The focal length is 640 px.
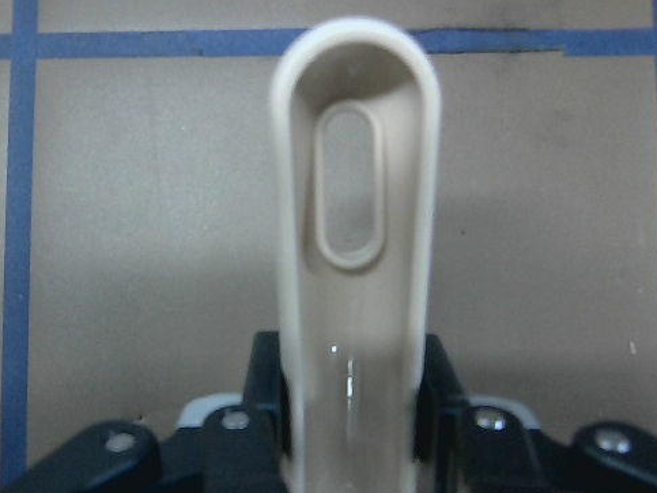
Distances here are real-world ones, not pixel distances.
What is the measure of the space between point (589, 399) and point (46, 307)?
7.82 inches

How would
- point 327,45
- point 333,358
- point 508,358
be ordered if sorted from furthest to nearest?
point 508,358, point 333,358, point 327,45

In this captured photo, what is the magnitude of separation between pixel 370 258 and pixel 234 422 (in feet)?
0.211

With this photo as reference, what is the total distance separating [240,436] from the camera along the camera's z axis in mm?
103

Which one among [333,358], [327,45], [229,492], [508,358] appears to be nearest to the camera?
[229,492]

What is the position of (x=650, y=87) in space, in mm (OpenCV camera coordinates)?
(115, -57, 229)

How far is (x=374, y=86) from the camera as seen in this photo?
0.499 feet

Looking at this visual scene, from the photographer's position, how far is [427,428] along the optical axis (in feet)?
0.440

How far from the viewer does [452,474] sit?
0.372 ft

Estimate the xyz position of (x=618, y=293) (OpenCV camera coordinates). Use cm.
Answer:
(10.2, 1.6, 22.9)

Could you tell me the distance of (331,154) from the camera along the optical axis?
9.02 inches

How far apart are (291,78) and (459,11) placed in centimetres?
13.1

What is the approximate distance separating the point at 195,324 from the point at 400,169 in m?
0.108

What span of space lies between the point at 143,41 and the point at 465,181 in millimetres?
130

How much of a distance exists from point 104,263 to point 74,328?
27 millimetres

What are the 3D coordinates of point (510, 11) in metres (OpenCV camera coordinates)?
(0.066, -0.085, 0.231)

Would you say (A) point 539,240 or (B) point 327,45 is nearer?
(B) point 327,45

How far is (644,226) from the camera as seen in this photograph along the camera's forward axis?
9.01 inches

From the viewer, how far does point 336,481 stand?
162mm

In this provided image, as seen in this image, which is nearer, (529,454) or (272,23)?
(529,454)

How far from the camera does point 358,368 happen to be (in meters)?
0.157

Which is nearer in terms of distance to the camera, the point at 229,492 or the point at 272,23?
the point at 229,492

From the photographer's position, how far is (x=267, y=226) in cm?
23.2
